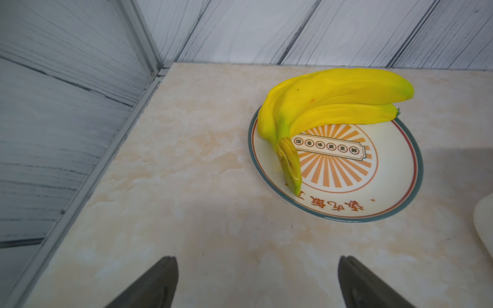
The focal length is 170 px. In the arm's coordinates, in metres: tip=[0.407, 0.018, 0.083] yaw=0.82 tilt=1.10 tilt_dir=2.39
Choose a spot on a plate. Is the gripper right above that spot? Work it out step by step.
Plate: at (362, 163)
Going straight down, the gripper lands at: (250, 271)
Gap right in the picture ≈ 0.133 m
Gap up in the picture ≈ 0.102 m
Picture right, in the arm's axes = (cos(yaw), sin(yaw)) = (cos(0.82), sin(0.82)) = (0.682, 0.731)
Picture up, in the arm's axes = (-sin(yaw), cos(yaw)) = (-0.731, 0.682)
Move = gap right × picture right + gap up × picture up = 0.133 × (0.682, 0.731) + 0.102 × (-0.731, 0.682) = (0.016, 0.167) m
Target = tip + move = (0.407, 0.018) + (0.016, 0.167) = (0.423, 0.185) m
Distance to move = √(0.016² + 0.167²) = 0.168 m
Lined up (within 0.02 m)? 0.168 ≥ 0.02, so no
